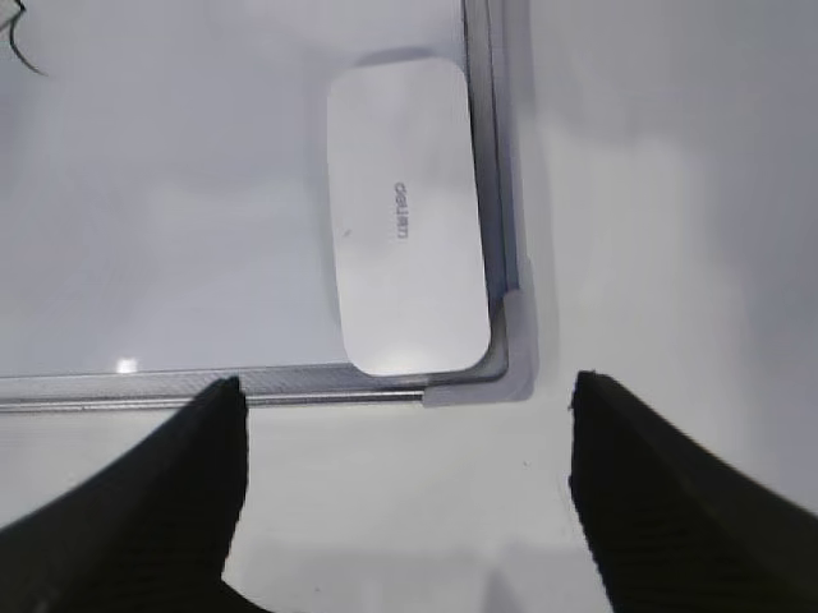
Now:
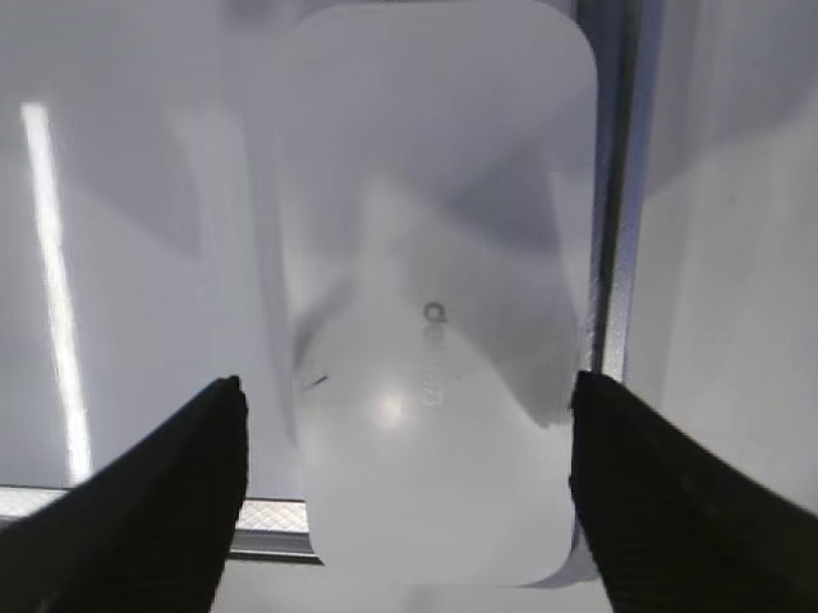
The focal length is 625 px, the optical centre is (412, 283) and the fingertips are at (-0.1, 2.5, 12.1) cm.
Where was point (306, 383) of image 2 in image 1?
[340, 235]
